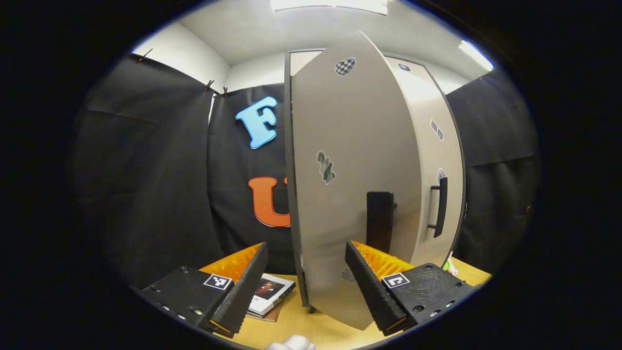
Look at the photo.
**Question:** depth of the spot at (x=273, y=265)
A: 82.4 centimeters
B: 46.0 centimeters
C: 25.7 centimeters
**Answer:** A

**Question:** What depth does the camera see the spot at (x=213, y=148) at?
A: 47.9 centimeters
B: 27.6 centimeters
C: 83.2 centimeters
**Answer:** C

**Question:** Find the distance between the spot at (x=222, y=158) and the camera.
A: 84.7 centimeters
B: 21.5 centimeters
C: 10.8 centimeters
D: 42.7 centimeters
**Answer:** A

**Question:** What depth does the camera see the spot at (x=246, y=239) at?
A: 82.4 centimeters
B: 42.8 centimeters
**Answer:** A

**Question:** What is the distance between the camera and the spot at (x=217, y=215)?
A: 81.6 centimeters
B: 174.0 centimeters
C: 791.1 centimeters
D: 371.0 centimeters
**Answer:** A

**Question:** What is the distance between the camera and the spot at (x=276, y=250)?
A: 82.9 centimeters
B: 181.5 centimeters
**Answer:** A

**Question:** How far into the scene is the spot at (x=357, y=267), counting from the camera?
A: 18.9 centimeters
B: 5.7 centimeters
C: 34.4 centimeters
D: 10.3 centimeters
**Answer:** D

